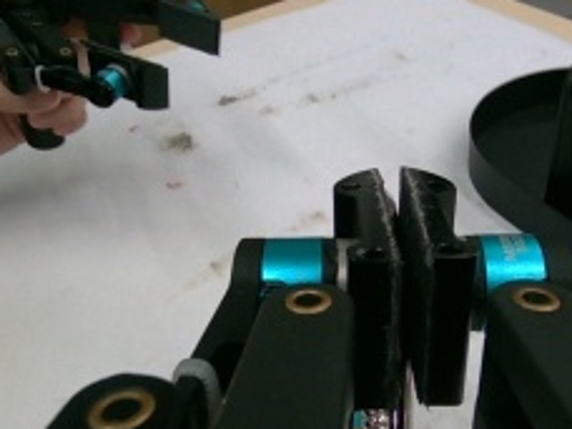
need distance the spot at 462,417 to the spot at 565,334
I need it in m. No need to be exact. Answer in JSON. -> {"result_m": 0.18}
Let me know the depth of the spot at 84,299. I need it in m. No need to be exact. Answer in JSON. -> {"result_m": 0.32}
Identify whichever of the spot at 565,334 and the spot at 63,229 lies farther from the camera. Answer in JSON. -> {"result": "spot at 63,229"}
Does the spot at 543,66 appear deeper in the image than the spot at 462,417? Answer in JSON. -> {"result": true}
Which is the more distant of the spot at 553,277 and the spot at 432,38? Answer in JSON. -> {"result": "spot at 432,38"}
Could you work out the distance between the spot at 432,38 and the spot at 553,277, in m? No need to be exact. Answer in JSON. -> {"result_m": 0.47}
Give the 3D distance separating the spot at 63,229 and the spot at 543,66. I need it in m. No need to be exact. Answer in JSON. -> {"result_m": 0.38}
